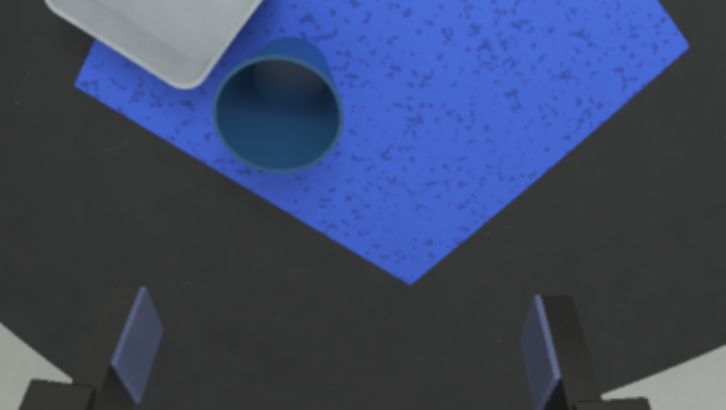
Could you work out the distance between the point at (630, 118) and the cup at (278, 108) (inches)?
12.0 inches
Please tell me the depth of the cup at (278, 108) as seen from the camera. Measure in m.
0.418 meters
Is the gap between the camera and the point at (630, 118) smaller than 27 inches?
yes
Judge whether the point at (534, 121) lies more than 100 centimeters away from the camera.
no
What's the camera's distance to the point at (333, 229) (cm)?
50.3 centimeters
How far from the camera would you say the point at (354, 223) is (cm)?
49.9 centimeters
